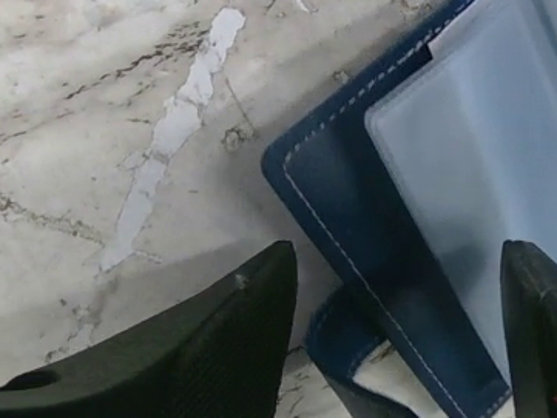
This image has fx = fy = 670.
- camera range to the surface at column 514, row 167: 16.5 cm
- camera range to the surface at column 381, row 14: 15.9 cm
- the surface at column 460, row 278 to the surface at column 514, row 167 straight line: 3.2 cm
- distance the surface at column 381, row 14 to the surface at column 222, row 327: 9.2 cm
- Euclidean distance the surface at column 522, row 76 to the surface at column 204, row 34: 7.9 cm
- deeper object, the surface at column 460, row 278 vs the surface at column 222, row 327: The surface at column 460, row 278
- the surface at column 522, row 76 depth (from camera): 16.2 cm
